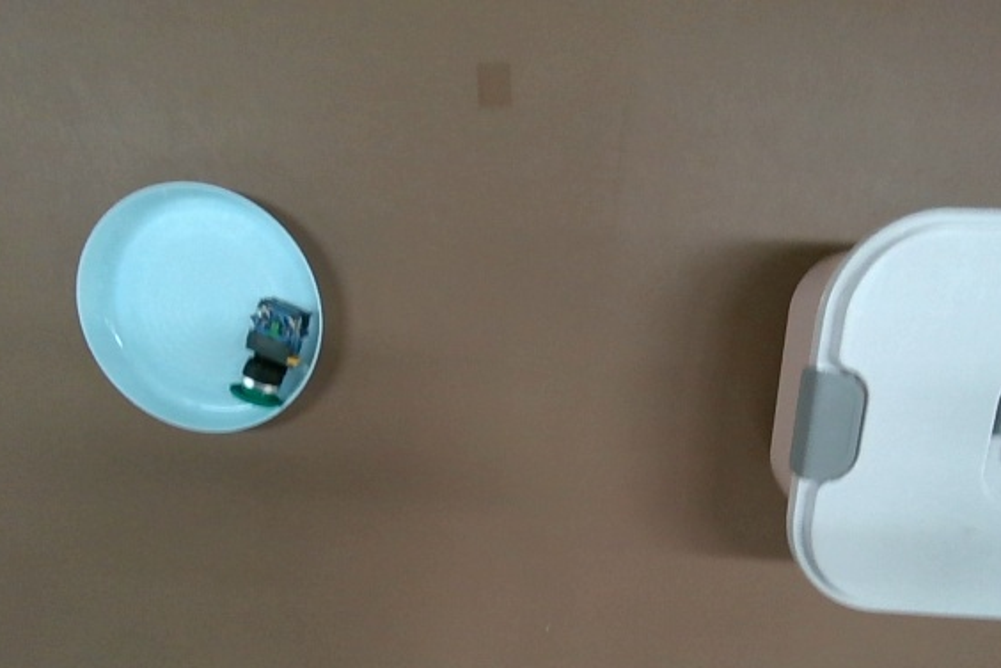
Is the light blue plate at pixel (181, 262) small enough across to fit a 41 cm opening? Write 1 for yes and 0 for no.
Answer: 1
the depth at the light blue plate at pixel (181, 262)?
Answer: 51.6 cm.
